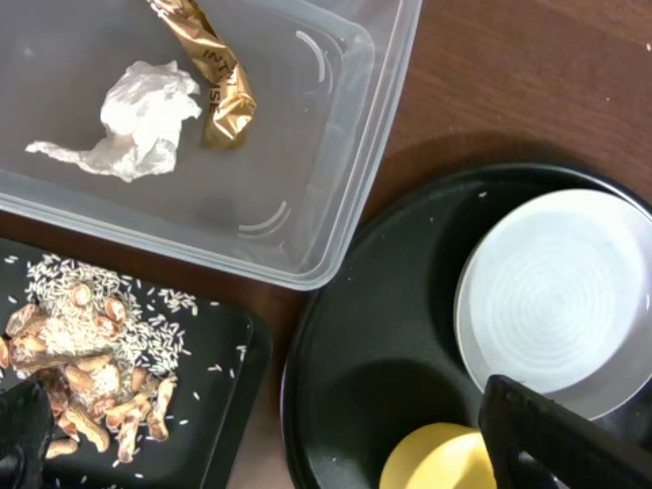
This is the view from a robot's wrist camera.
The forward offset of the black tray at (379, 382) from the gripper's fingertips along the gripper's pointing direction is 19.6 centimeters.
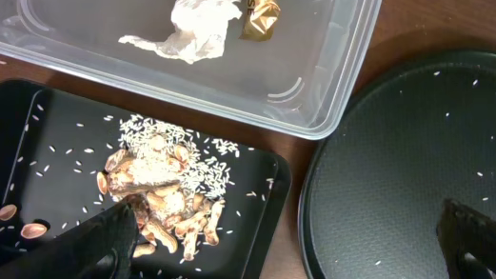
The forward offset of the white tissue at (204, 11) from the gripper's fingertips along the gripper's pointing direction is 20.0 centimeters.
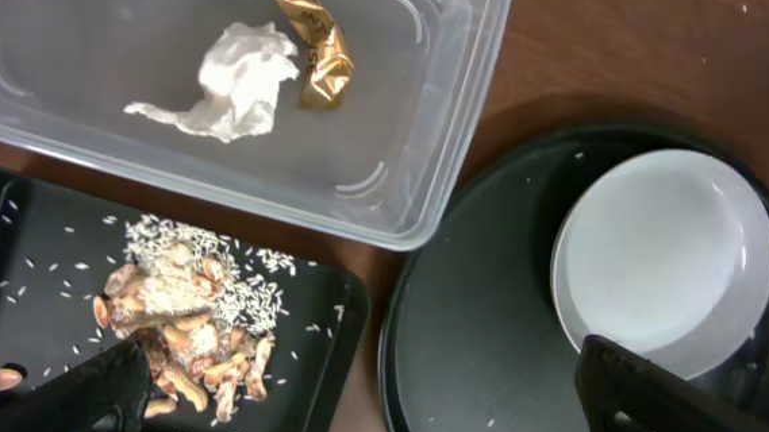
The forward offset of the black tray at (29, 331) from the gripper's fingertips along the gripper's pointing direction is 16.5 centimeters.
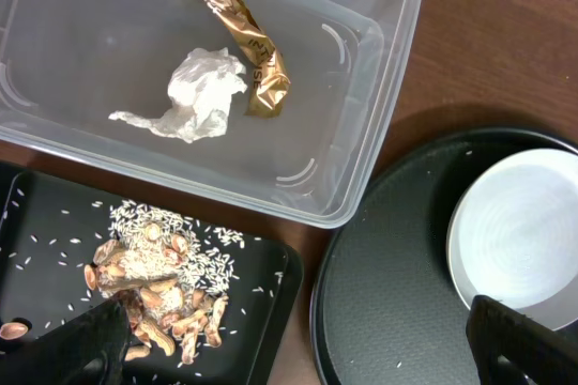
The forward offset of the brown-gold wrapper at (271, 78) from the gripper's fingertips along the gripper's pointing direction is 22.7 centimeters.
